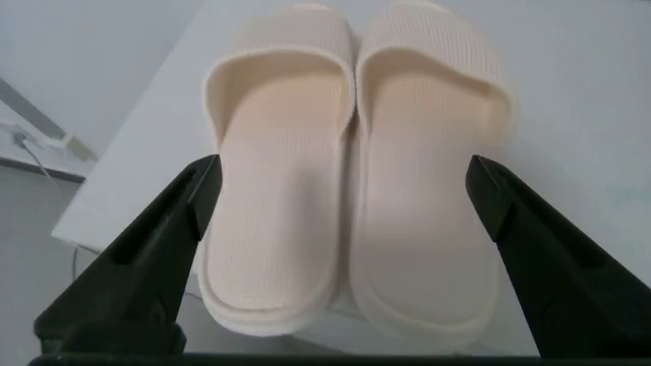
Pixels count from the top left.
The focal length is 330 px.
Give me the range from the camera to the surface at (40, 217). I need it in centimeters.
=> 128.3
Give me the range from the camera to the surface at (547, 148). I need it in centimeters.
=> 24.9
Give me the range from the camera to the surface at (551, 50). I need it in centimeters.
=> 28.9
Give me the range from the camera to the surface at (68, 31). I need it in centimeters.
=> 46.8
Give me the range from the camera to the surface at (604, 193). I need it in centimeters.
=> 22.7
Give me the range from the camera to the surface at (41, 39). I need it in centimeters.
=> 49.7
